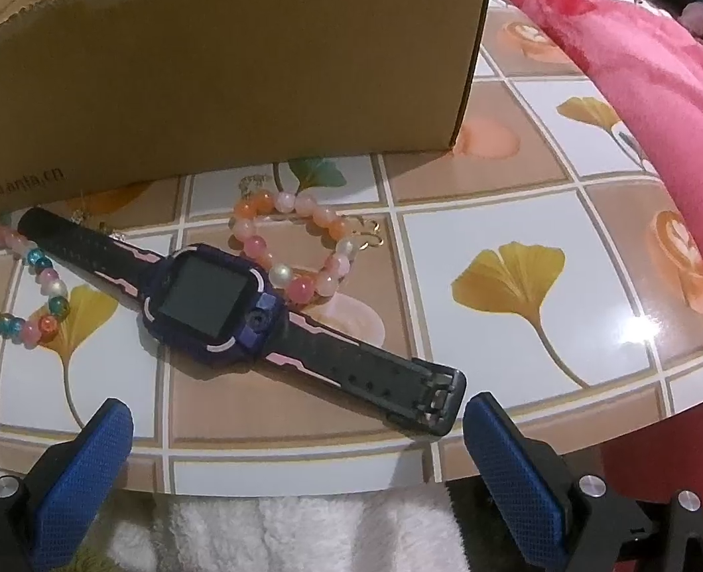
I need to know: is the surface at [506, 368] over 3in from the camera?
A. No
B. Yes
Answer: B.
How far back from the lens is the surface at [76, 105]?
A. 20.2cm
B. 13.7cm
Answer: B.
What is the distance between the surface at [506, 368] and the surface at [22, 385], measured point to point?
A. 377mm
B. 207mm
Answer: B.
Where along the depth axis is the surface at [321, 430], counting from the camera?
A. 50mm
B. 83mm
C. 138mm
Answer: C.
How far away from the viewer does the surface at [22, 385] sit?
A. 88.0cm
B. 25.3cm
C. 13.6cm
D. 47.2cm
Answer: C.
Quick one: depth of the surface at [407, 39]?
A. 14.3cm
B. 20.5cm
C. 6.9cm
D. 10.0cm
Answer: A.
